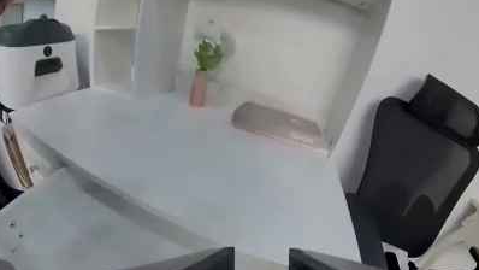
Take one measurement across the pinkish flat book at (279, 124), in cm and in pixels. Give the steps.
True size ≈ 28.9 cm
Endpoints: (234, 112), (324, 137)
Apparent size = √((324 - 234)² + (137 - 112)²) = 93 px
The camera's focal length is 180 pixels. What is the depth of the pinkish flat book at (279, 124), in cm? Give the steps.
Distance = focal length · true size / apparent size = 180 · 28.9 / 93 = 55.9 cm
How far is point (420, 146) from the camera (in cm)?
58.2
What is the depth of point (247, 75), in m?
0.696
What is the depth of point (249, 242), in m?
0.235
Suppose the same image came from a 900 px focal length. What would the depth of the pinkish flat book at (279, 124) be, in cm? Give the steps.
Distance = focal length · true size / apparent size = 900 · 28.9 / 93 = 279.7 cm
